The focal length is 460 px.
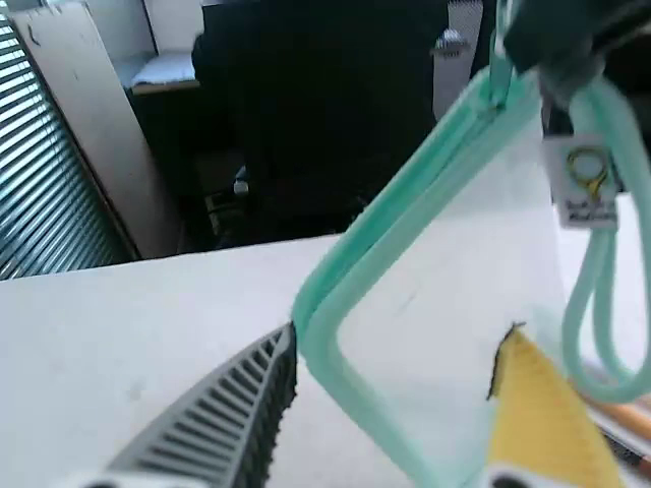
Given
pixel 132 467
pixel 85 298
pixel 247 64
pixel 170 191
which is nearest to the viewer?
pixel 132 467

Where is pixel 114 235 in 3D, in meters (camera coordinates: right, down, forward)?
(-0.481, -0.024, 1.046)

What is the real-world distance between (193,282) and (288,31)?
0.407 metres

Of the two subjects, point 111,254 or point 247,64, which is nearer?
point 247,64

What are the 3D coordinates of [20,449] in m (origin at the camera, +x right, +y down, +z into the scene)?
(-0.216, 0.144, 0.323)

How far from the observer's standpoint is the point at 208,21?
2.148ft

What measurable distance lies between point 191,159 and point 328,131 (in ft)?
2.658

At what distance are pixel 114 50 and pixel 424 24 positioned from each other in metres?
0.929

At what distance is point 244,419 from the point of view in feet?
0.300

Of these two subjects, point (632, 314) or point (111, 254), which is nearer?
point (632, 314)

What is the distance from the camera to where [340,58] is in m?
0.704

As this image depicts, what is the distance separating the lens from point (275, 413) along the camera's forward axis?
106 millimetres

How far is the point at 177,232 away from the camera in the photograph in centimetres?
137.6

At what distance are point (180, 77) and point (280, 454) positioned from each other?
4.059ft

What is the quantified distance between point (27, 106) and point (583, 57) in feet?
3.073

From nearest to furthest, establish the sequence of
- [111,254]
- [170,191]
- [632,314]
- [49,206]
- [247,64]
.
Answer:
[632,314]
[247,64]
[49,206]
[111,254]
[170,191]

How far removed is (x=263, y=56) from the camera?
0.689 m

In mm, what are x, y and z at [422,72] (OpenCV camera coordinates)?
(157, -282, 752)

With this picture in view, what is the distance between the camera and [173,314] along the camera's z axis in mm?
436

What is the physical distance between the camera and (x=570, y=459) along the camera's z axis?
84 mm

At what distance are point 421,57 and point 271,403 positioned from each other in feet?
2.410

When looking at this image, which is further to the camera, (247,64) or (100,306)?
(247,64)

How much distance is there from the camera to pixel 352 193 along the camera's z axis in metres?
0.840
